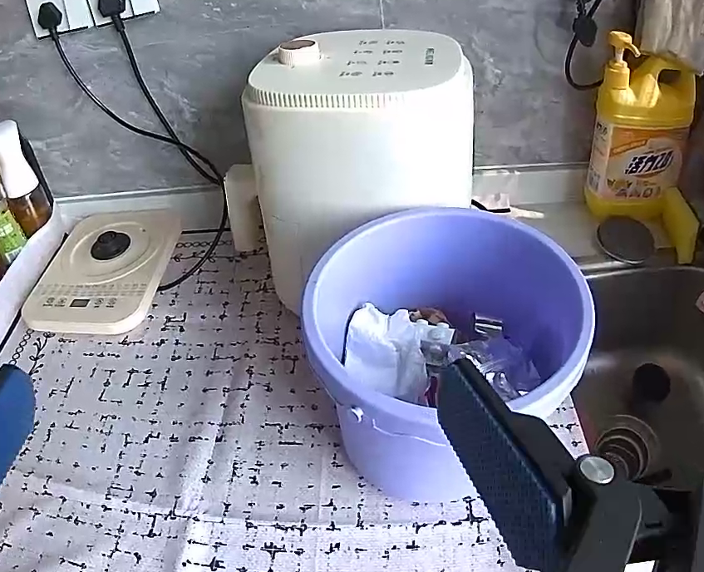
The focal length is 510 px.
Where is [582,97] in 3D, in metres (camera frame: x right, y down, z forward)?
(0.315, -0.229, 0.593)

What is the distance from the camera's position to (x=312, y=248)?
459 mm

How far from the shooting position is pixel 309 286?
0.345 metres

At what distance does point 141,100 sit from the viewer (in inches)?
22.97

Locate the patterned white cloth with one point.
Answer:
(217, 520)

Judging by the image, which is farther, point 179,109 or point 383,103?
point 179,109

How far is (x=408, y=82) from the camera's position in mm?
374

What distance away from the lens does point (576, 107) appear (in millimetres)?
603

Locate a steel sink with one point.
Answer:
(690,381)

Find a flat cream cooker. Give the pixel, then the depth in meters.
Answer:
(100, 270), 0.586 meters

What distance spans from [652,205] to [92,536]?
29.05 inches

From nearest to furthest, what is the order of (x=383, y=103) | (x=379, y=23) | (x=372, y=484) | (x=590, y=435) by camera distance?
(x=383, y=103) < (x=372, y=484) < (x=379, y=23) < (x=590, y=435)

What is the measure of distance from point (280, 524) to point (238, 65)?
49.9 cm

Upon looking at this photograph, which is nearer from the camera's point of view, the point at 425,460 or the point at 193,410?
the point at 425,460

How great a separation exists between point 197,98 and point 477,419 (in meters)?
0.593

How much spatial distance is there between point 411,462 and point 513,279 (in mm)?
163

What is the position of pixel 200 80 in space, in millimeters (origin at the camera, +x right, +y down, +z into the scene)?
(-180, -252, 571)

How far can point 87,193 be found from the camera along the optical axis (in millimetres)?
677

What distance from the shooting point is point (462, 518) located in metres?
0.378

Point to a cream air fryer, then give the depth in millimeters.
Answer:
[359,157], 390 millimeters

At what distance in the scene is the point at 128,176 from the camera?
0.661 m

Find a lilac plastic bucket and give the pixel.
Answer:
(408, 446)
